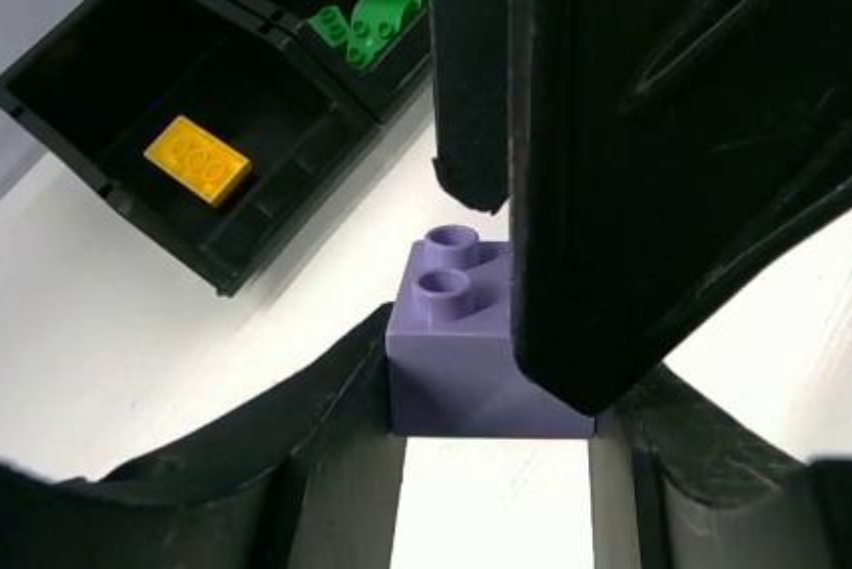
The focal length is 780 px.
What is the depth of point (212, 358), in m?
0.41
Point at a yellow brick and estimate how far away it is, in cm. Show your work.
Pixel: (186, 152)
Edges: (182, 182), (215, 137)
Size in pixels = √((215 - 182)² + (182 - 137)²) = 56 px
Actual size ≈ 3.1 cm
Depth = focal length · actual size / size in pixels = 780 · 3.1 / 56 = 43.2 cm
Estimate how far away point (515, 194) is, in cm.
7.9
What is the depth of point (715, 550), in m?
0.05
